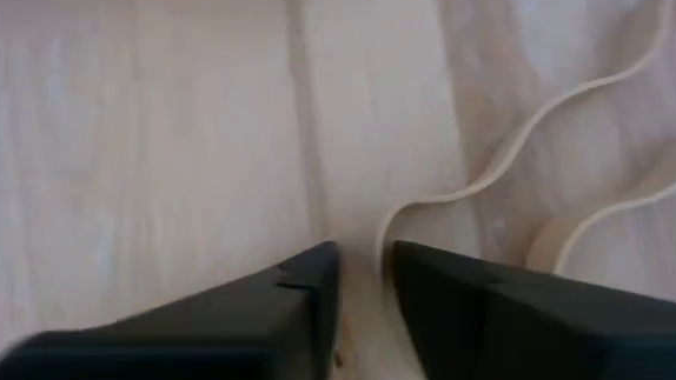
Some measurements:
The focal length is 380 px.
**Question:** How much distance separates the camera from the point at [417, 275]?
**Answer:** 8.1cm

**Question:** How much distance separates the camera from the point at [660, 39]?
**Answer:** 10.7cm

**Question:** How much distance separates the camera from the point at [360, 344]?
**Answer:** 10.0cm

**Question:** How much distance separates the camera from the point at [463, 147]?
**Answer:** 10.5cm

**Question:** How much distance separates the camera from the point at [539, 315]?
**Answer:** 4.6cm

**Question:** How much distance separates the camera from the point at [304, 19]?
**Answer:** 10.8cm

